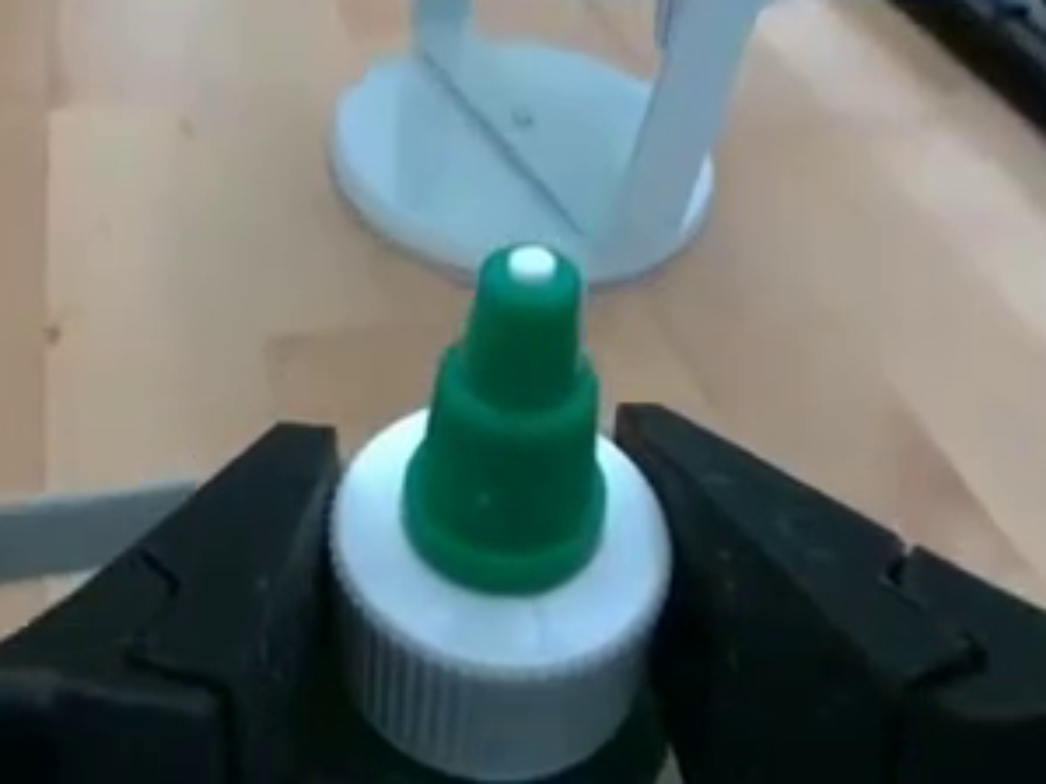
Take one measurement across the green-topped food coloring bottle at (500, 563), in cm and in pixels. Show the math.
Real span ≈ 2.6 cm
Opposite edges: (333, 557), (668, 569)
Span in the image = √((668 - 333)² + (569 - 557)²) = 335 px
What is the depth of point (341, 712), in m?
0.09
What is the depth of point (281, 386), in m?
0.25
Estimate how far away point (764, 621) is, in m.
0.07
